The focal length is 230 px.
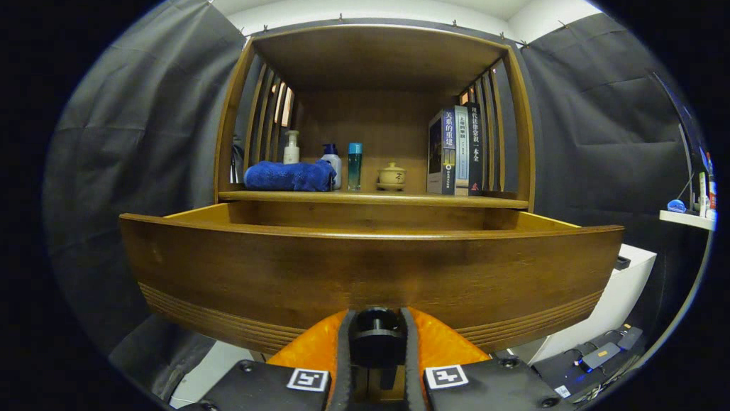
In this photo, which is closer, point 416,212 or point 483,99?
point 416,212

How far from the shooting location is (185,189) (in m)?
0.94

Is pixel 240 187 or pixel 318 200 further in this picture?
pixel 240 187

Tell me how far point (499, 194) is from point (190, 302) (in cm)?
55.7

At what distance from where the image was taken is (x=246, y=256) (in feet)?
0.46

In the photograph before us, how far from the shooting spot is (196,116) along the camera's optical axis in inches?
37.85

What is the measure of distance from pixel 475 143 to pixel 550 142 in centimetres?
116.6

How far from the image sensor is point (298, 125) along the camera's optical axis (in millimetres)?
762

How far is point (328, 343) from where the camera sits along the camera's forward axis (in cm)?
9.6

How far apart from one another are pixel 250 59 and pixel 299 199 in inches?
16.04

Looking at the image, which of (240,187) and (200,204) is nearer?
(240,187)

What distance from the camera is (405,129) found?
0.73m

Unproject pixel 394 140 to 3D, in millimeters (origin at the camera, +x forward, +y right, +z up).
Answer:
(741, 94, 247)

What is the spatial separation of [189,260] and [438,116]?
0.64 m

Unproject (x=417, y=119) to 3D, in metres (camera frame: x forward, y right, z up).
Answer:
(0.726, 0.174, 0.336)

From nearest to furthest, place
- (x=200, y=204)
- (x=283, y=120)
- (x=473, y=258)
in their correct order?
(x=473, y=258) → (x=283, y=120) → (x=200, y=204)

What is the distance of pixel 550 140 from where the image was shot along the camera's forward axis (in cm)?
112.6

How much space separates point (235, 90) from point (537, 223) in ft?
2.00

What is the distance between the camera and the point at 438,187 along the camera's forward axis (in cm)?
58.7

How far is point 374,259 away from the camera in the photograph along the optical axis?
13.8 cm

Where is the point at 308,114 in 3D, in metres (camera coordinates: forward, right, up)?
(0.754, -0.204, 0.372)

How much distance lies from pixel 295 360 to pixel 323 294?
0.214 feet

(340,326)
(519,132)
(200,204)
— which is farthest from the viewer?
(200,204)
